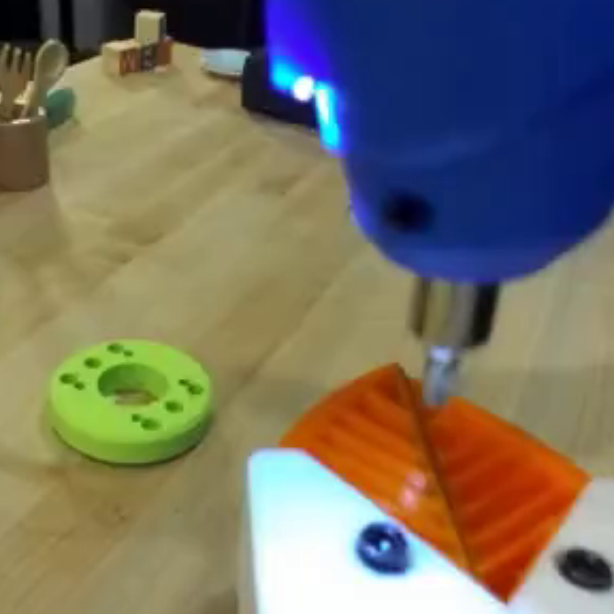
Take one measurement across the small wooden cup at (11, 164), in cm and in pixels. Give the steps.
Actual size ≈ 5.6 cm
Edge pixels: (11, 122), (11, 190)
Apparent size = 190 - 122 = 68 px
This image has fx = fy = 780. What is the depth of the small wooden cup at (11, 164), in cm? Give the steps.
Depth = focal length · actual size / apparent size = 780 · 5.6 / 68 = 64.2 cm
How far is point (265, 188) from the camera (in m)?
0.694
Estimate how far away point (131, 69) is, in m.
0.938
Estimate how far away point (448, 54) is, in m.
0.075
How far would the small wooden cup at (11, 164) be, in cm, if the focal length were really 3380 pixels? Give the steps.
Depth = focal length · actual size / apparent size = 3380 · 5.6 / 68 = 278.4 cm
